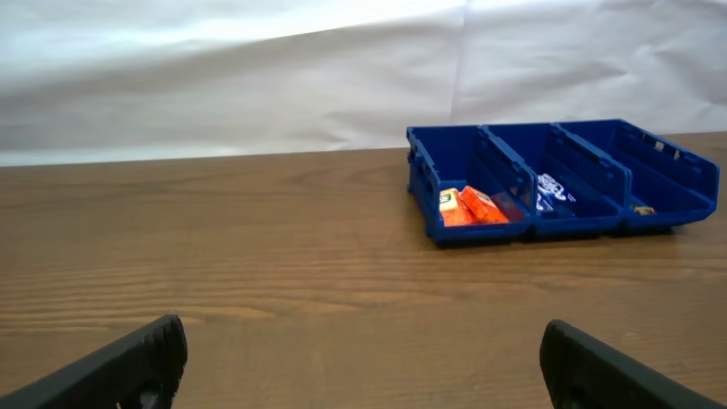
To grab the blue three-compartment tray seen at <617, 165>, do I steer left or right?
right

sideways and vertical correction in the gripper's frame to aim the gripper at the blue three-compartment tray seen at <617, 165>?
right by 248 millimeters, down by 55 millimeters

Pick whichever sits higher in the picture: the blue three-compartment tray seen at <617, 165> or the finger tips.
the blue three-compartment tray seen at <617, 165>

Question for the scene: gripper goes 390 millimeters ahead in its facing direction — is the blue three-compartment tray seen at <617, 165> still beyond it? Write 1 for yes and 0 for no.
0

